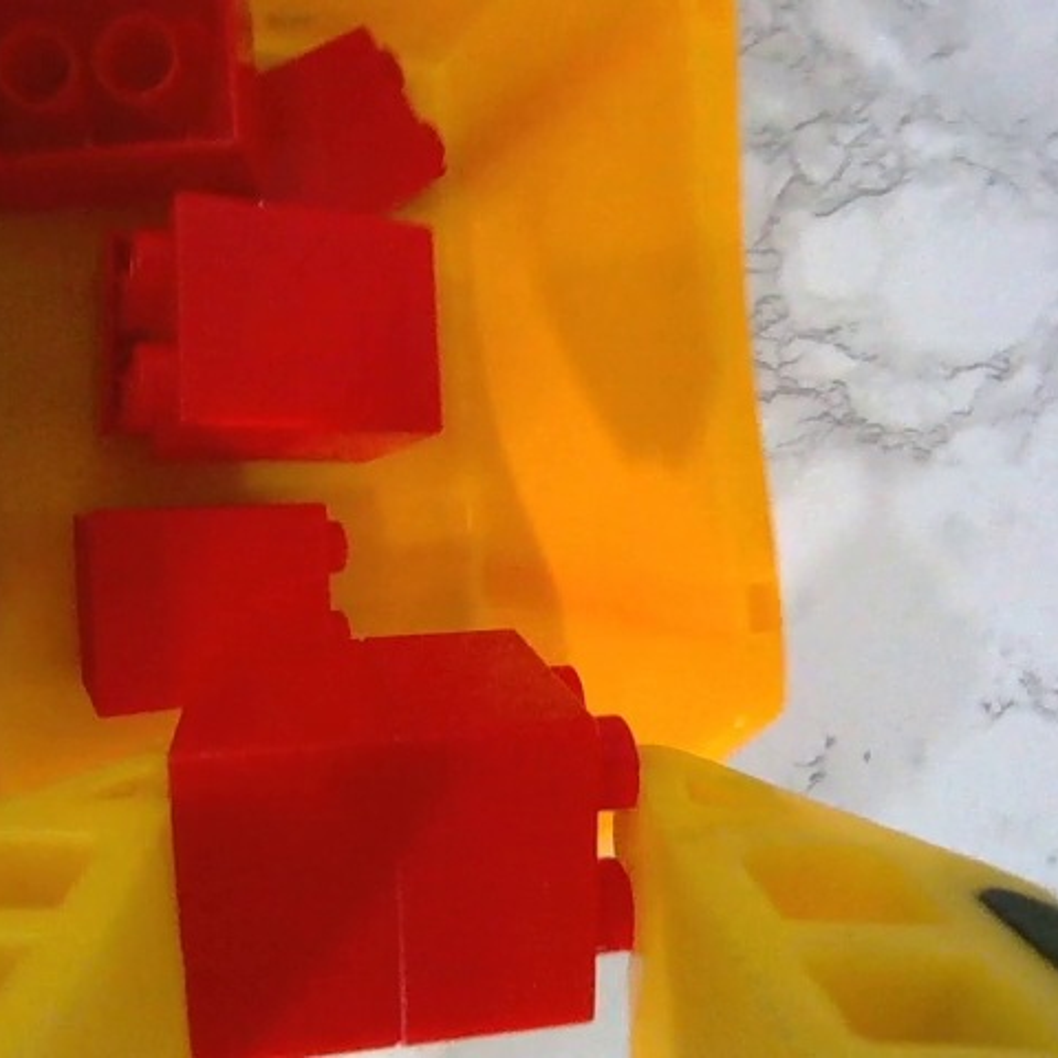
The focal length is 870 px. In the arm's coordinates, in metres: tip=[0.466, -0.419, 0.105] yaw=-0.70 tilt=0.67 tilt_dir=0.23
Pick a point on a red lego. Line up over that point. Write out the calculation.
Red lego: pixel (389, 849)
Going straight down, the gripper lands at: (415, 794)
Offset right in the picture ≈ -0.009 m
Offset up in the picture ≈ 0.000 m
Picture right, in the arm's axes = (cos(yaw), sin(yaw)) = (cos(-0.70), sin(-0.70)) = (0.765, -0.644)
Picture up, in the arm's axes = (-sin(yaw), cos(yaw)) = (0.644, 0.765)
Move = offset right × picture right + offset up × picture up = -0.009 × (0.765, -0.644) + 0.000 × (0.644, 0.765) = (-0.007, 0.006) m
Target = tip + move = (0.466, -0.419) + (-0.007, 0.006) = (0.459, -0.413) m
Length of the move = √((-0.007)² + 0.006²) = 0.009 m
Lined up already (within 0.02 m)? 0.009 < 0.02, so yes
